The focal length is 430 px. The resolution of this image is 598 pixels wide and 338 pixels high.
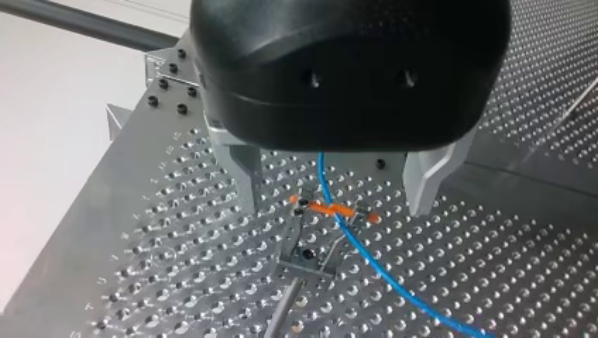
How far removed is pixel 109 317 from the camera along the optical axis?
29.1cm

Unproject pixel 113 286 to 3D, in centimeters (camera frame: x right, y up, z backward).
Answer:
(-13.5, -7.4, -30.5)

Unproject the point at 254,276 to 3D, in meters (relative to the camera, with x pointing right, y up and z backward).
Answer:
(-0.039, -0.074, -0.335)

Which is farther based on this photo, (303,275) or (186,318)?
(186,318)

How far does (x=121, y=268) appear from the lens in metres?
0.32

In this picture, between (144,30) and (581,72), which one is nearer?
(144,30)

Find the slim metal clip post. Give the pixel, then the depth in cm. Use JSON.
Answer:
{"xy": [303, 255], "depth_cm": 21.2}

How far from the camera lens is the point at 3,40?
493mm

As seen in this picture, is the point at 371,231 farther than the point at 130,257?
Yes

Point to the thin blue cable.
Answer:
(367,257)

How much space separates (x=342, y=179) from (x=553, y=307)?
22.2cm

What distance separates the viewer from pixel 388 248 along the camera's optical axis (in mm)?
386

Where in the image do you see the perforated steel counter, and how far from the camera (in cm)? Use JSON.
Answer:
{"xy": [175, 233], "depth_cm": 34.4}

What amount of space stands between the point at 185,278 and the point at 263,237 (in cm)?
7.1

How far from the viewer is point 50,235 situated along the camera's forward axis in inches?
13.26

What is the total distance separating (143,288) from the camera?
30.9 centimetres

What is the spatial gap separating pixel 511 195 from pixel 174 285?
36.2 centimetres

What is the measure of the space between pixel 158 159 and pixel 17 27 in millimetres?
292

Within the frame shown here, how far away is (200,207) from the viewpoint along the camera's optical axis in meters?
0.36

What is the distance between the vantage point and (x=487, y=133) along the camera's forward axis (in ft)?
1.76
